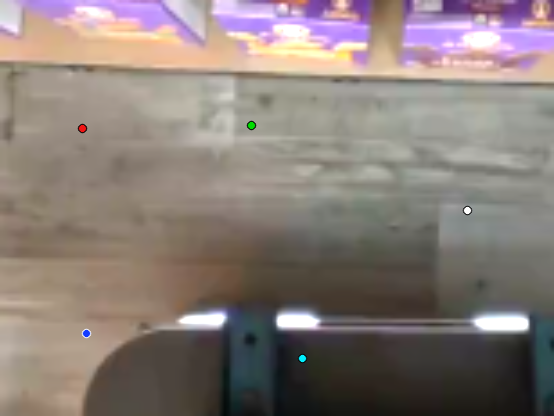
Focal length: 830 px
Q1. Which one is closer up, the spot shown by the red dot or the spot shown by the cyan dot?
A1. spot shown by the cyan dot

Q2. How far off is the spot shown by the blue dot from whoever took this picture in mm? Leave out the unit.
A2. 1051

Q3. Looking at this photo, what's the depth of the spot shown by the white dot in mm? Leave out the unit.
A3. 997

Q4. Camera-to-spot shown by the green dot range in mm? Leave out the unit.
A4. 1025

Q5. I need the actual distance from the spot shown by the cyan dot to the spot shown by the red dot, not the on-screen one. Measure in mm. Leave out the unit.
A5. 501

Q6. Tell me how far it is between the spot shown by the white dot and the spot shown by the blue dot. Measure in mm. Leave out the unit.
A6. 490

